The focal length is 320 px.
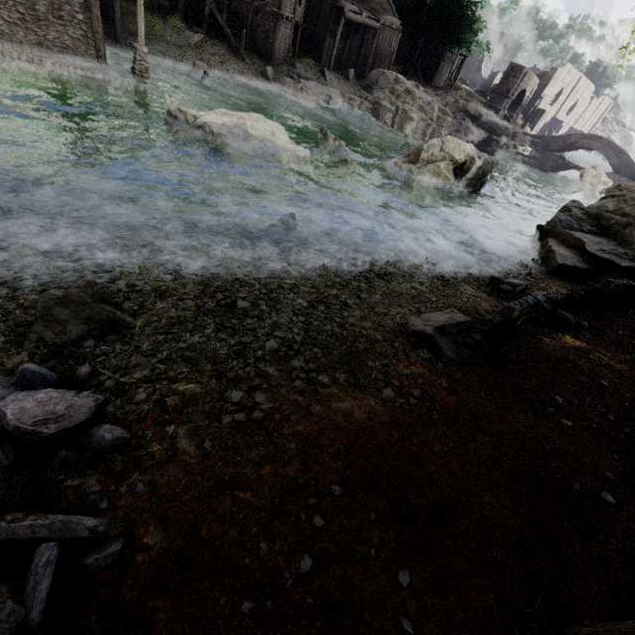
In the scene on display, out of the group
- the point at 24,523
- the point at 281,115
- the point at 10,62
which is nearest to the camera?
the point at 24,523

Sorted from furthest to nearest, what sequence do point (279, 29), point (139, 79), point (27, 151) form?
point (279, 29) > point (139, 79) > point (27, 151)

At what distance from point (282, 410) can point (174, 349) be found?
2014 mm

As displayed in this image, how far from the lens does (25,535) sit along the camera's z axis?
2.48 m

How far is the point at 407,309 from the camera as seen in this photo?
7442 millimetres

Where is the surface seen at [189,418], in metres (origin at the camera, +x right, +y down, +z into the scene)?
(-1.56, 1.24, 3.89)

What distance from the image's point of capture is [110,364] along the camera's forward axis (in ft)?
14.6

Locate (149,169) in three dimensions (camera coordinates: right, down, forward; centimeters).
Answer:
(-644, -566, 1222)

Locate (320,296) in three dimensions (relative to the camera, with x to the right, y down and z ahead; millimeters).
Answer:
(76, -480, 7243)

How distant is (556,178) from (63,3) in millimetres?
47230

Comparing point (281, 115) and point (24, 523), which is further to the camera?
point (281, 115)

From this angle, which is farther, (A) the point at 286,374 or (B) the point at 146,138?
(B) the point at 146,138

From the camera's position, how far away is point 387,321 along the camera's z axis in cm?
674

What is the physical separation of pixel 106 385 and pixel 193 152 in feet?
42.2

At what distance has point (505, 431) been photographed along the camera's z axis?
4523mm

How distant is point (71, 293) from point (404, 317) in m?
6.13

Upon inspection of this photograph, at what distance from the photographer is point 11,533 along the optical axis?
8.03 ft

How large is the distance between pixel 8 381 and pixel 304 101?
30.0 metres

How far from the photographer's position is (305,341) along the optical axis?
558 cm

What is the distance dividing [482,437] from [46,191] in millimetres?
12376

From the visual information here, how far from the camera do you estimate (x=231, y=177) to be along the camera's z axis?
14.0 m

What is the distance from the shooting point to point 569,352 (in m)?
6.90

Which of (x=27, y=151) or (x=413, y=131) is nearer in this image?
(x=27, y=151)
